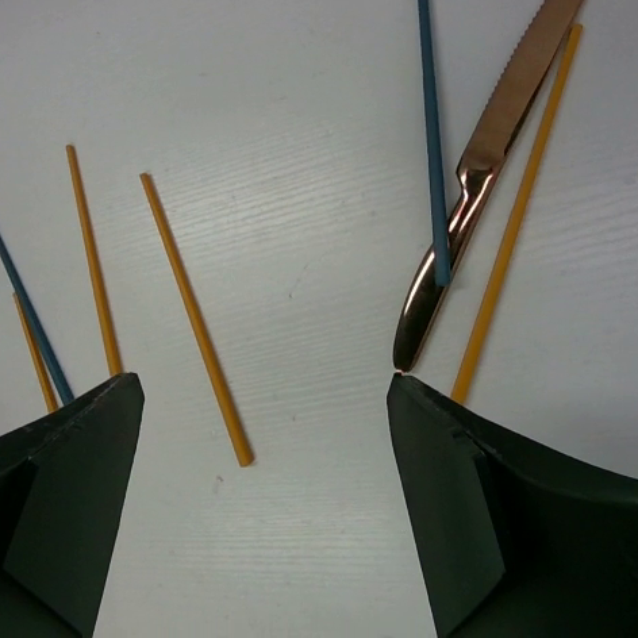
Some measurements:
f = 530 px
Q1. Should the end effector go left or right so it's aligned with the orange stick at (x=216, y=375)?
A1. Left.

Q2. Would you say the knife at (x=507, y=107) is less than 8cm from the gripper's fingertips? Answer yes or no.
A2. No.

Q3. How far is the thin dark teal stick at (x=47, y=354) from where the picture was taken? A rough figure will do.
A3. ~37cm.

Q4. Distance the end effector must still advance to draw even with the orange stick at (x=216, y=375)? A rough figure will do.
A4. ~10cm.

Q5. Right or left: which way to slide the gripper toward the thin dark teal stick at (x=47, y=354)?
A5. Left.

